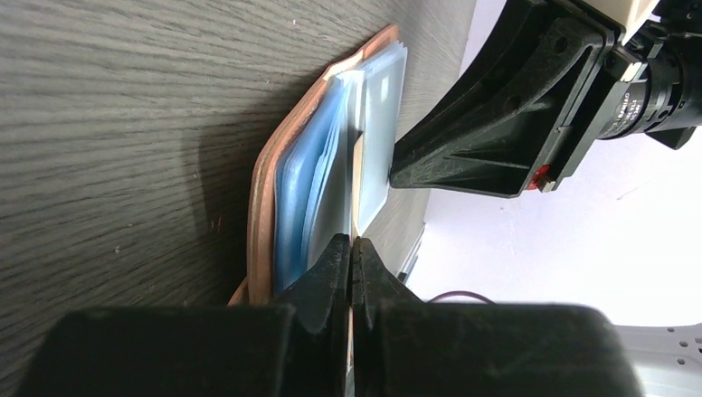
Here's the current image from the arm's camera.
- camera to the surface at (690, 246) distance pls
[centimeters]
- Approximately 62.3 centimeters
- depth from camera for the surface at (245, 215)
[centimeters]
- Approximately 11.8 centimeters
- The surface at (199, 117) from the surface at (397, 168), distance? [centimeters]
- Approximately 15.0 centimeters
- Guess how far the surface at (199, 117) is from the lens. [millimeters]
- Approximately 88 millimeters
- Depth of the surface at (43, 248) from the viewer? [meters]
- Approximately 0.062 meters
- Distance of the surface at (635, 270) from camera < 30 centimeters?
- No
